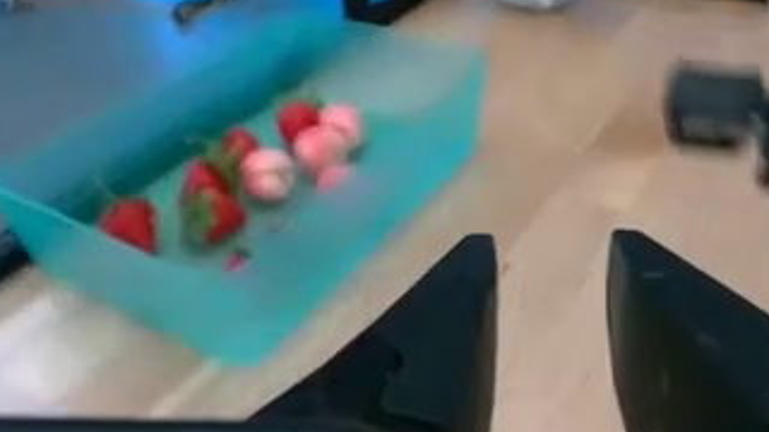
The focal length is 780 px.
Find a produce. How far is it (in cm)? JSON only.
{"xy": [267, 171], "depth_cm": 48.6}
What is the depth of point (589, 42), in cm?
68.0
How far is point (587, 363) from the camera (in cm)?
37.6
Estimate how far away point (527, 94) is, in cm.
60.4
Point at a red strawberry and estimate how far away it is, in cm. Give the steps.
Position in the image: (215, 212)
Edge pixels: (183, 218), (243, 218)
Apparent span = 243 - 183 = 60 px
True span ≈ 3.4 cm
Depth = focal length · true span / apparent span = 780 · 3.4 / 60 = 44.2 cm
